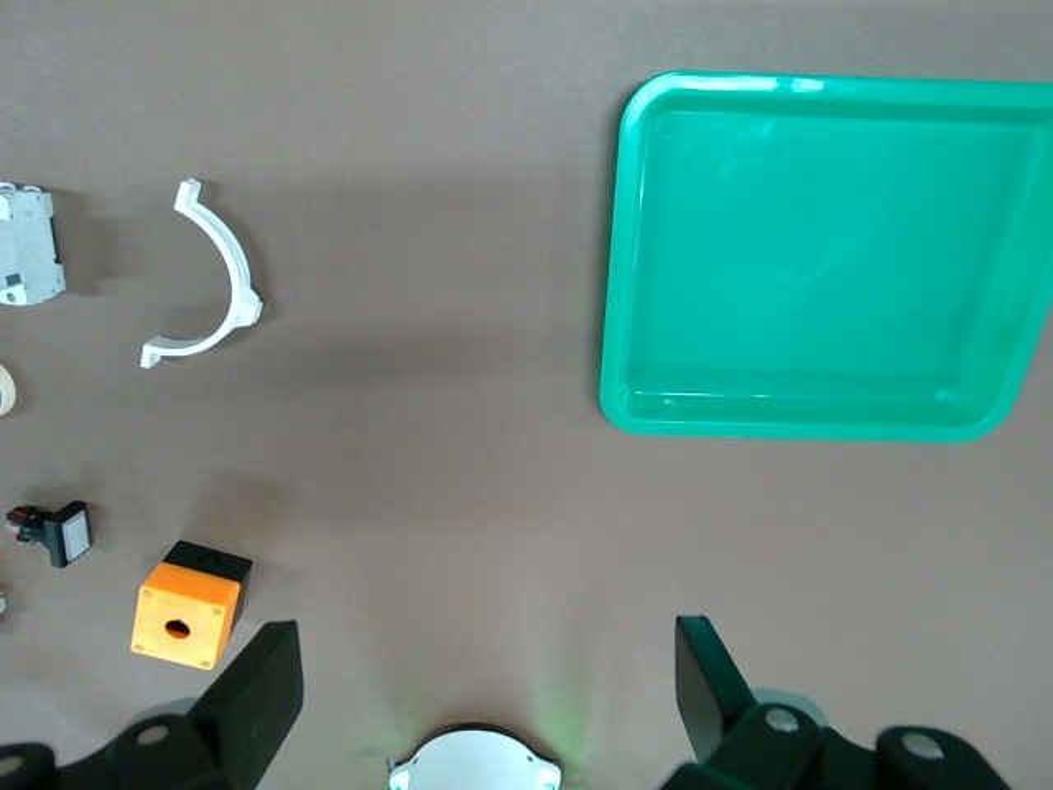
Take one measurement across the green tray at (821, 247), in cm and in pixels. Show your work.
Actual span ~ 26.7 cm
Opposite edges: (822, 439), (834, 77)
Span in the image = sqrt((834 - 822)**2 + (439 - 77)**2) = 362 px
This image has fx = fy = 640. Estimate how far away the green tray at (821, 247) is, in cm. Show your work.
Distance = focal length * actual span / span in the image = 640 * 26.7 / 362 = 47.2 cm
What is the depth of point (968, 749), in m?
0.096
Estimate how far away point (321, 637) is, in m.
0.635
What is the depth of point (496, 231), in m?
0.475
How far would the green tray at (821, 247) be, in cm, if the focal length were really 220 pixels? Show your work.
Distance = focal length * actual span / span in the image = 220 * 26.7 / 362 = 16.2 cm
